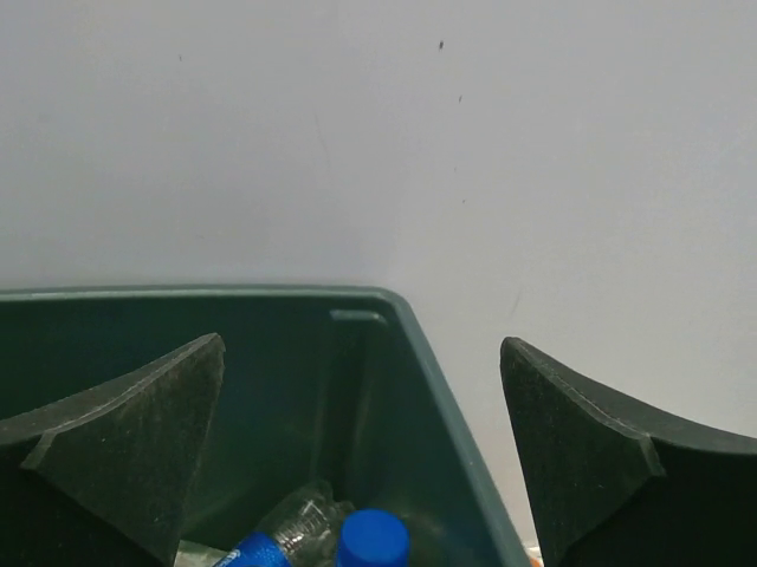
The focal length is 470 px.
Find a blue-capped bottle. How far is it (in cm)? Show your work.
Pixel: (373, 540)
Edges: (340, 537), (408, 537)
Size in pixels = 408 - 340 = 68 px
Real size ≈ 3.1 cm
Distance from the camera = focal length * real size / size in pixels = 470 * 3.1 / 68 = 21.4 cm
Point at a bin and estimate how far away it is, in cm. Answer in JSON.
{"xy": [402, 356], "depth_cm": 27.2}
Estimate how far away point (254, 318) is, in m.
0.291
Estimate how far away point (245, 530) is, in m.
0.379
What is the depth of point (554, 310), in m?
0.348
